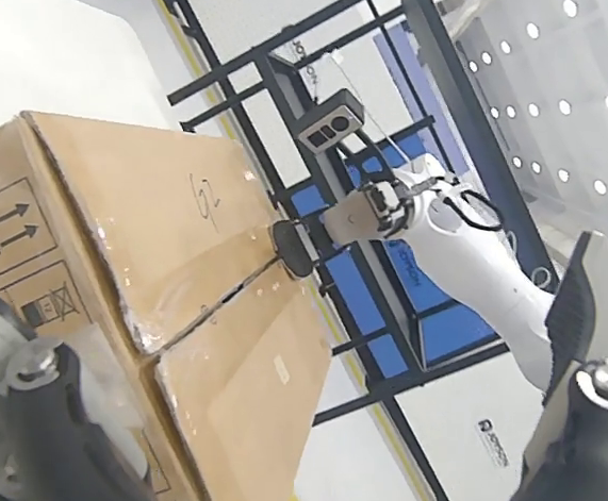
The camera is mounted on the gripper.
Determine whether pixel (107, 245) is positioned farther from the camera than pixel (50, 40).
No
Find the distance between pixel (229, 29) and the camera. Tell me briefly.
About 314 cm from the camera.
Quick one: pixel (523, 48) nearer the lens than pixel (248, 343)?
No
Does the camera see pixel (581, 178) from a shorter distance than pixel (519, 431)?
No
What's the as-the-crow-flies distance from pixel (248, 343) to pixel (523, 48)? Tell me briefly.
Somewhere around 636 cm.
In the actual world, pixel (229, 29) is how far from pixel (519, 431)? Tell me briefly.
About 325 cm.
